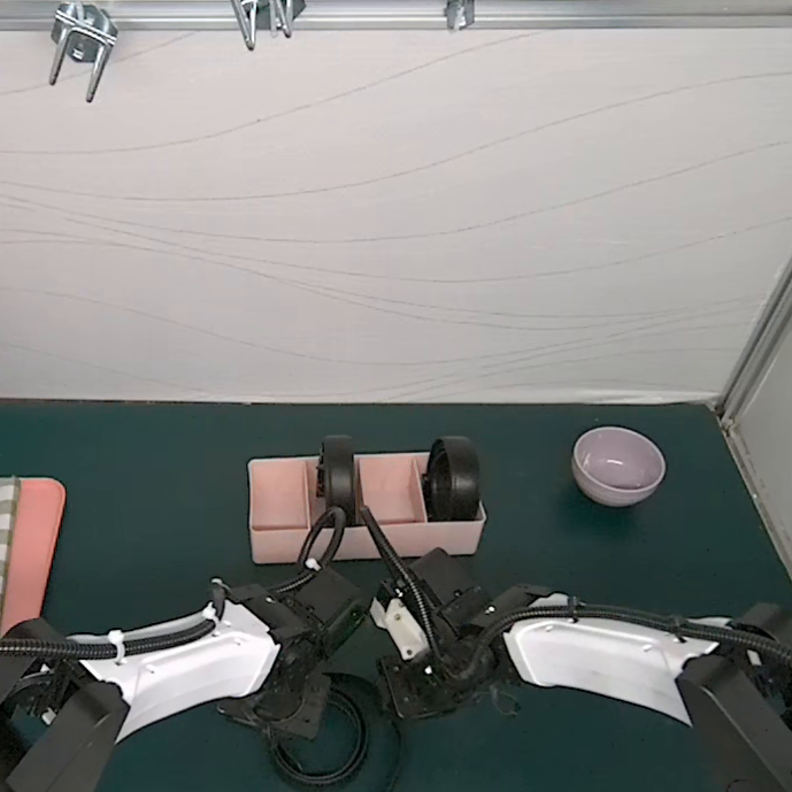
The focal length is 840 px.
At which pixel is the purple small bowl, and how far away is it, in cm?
(612, 466), 113.8 cm
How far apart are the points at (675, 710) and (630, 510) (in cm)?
62.0
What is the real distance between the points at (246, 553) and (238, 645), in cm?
43.9
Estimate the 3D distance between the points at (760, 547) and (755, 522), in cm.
4.0
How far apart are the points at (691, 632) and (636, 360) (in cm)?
75.3
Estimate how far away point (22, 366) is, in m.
1.210
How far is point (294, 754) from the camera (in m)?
0.867
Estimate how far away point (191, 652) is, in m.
0.581
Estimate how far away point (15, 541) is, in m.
1.078
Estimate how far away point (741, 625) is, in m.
0.543
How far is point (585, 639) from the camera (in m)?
0.612
